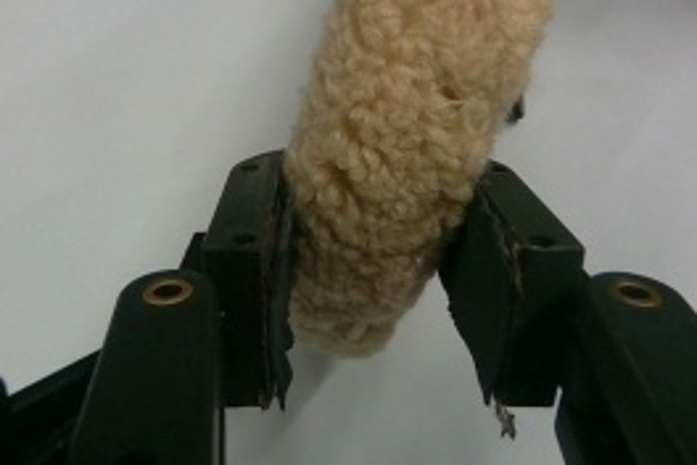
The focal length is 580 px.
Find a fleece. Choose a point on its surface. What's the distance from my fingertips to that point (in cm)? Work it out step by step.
Where the fingertips would meet: at (363, 220), depth ≈ 11.4 cm
Fleece: at (415, 130), depth ≈ 8.7 cm
Ahead = object depth − fingertip depth = 8.7 − 11.4 = -2.7 cm
Right of the fingertips ≈ 0.6 cm
Down from the fingertips ≈ -1.5 cm
Distance = √(ahead² + right² + down²) = √((-2.7)² + 0.6² + (-1.5)²) = 3.1 cm
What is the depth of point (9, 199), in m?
0.204
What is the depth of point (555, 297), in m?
0.076
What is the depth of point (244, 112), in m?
0.229
